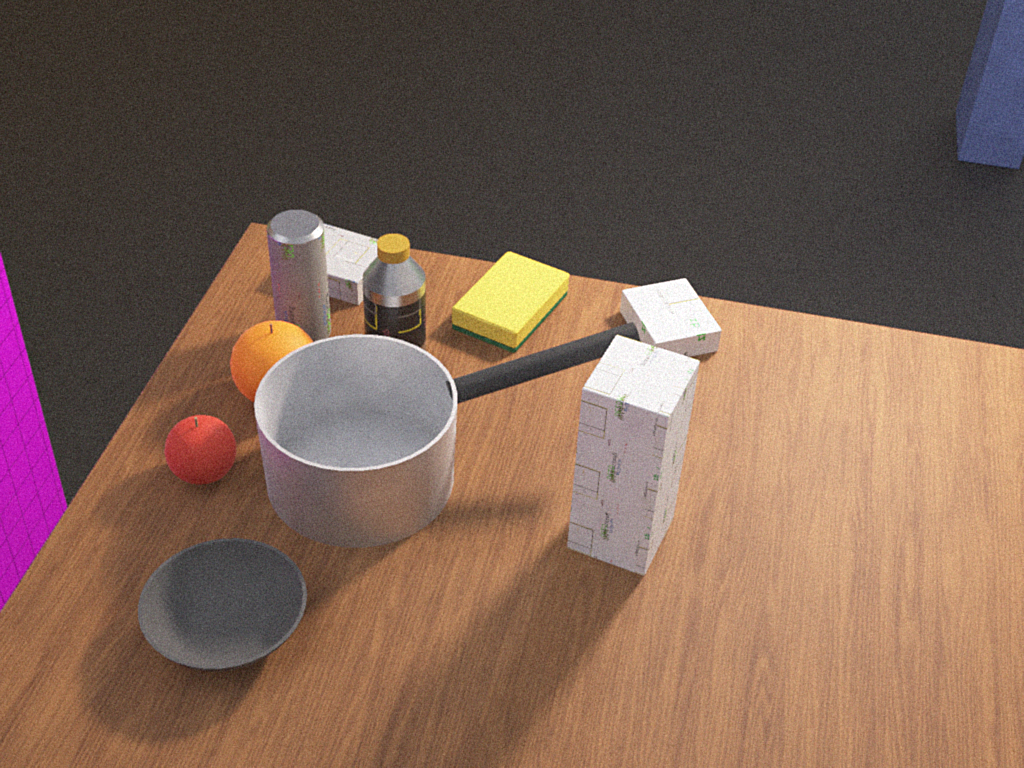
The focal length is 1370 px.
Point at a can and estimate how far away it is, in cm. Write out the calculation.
Pixel: (300, 272)
Edge pixels: (294, 210), (302, 329)
Size in the image = sqrt((302 - 294)^2 + (329 - 210)^2) = 119 px
Real size ≈ 11.7 cm
Depth = focal length * real size / size in the image = 1370 * 11.7 / 119 = 134.7 cm
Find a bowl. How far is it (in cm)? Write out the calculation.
Pixel: (222, 604)
Edge pixels: (138, 604), (305, 604)
Size in the image = 305 - 138 = 167 px
Real size ≈ 12.9 cm
Depth = focal length * real size / size in the image = 1370 * 12.9 / 167 = 105.8 cm
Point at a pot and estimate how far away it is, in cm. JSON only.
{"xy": [376, 425], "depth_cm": 126.0}
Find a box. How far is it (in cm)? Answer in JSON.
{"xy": [671, 318], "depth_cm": 135.5}
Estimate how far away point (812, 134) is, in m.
2.962
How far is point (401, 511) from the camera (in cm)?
113.8
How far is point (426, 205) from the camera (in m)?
2.707
